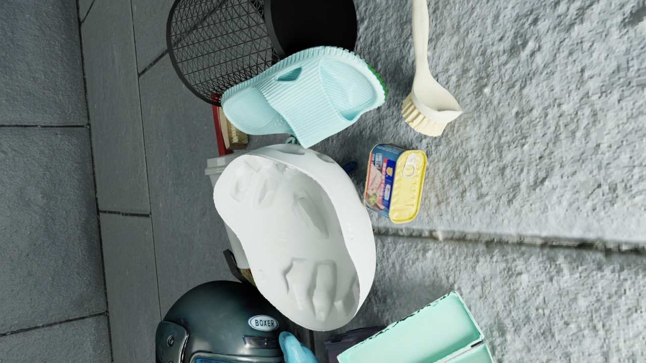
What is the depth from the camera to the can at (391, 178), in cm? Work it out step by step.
Opposite edges: (405, 149), (392, 222)
Real span parallel to the image plane ≈ 10.0 cm
Span in the image = √((405 - 392)² + (222 - 149)²) = 74 px
Focal length ≈ 460 px
Depth = focal length × real span / span in the image = 460 × 10.0 / 74 = 62.2 cm
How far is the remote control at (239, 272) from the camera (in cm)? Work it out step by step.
Opposite edges: (223, 254), (256, 286)
Real span parallel to the image plane ≈ 9.7 cm
Span in the image = √((256 - 223)² + (286 - 254)²) = 46 px
Depth = focal length × real span / span in the image = 460 × 9.7 / 46 = 97.0 cm
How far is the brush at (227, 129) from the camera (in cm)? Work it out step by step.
Opposite edges: (220, 107), (231, 150)
Real span parallel to the image plane ≈ 9.7 cm
Span in the image = √((231 - 220)² + (150 - 107)²) = 44 px
Depth = focal length × real span / span in the image = 460 × 9.7 / 44 = 101.4 cm
